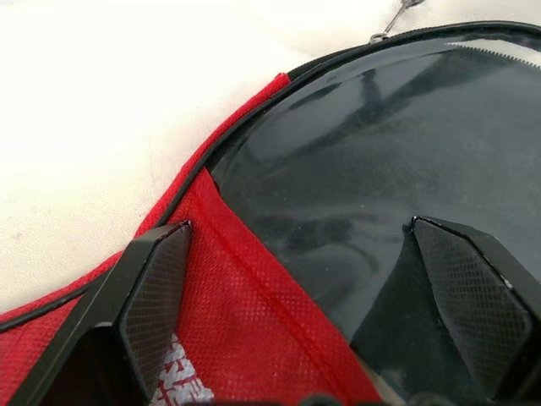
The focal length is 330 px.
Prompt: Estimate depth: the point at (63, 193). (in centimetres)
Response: ~12.1 cm.

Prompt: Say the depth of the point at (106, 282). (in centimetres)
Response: ~6.5 cm.

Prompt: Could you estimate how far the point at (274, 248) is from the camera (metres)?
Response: ~0.100 m.

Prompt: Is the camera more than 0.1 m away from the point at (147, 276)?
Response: No.

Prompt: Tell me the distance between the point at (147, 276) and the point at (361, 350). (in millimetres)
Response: ~60 mm.

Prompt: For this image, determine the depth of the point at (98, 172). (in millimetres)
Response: ~125 mm.

